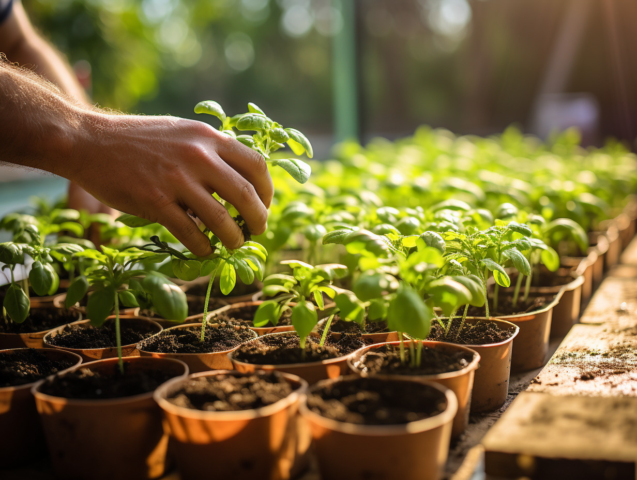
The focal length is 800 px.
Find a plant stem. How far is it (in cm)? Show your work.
Position in the image: (118, 335)
Endpoints: (116, 291), (122, 374)
Size in pixels = sqrt((122 - 116)^2 + (374 - 291)^2) = 83 px
Actual size: about 5.9 cm
Distance from the camera = focal length * actual size / size in pixels = 800 * 5.9 / 83 = 56.9 cm
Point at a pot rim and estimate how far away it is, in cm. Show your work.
Position in the image: (383, 428)
Endpoints: (300, 411), (456, 411)
Size in pixels = 456 - 300 = 156 px
Actual size: about 9.1 cm
Distance from the camera = focal length * actual size / size in pixels = 800 * 9.1 / 156 = 46.7 cm
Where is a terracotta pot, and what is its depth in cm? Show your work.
Position in the image: (444, 379)
Endpoints: (359, 348), (471, 392)
Size in pixels = sqrt((471 - 359)^2 + (392 - 348)^2) = 120 px
Actual size: about 8.1 cm
Distance from the camera = focal length * actual size / size in pixels = 800 * 8.1 / 120 = 54.0 cm
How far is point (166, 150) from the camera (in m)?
0.554
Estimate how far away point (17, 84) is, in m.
0.555
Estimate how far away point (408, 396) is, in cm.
49.9
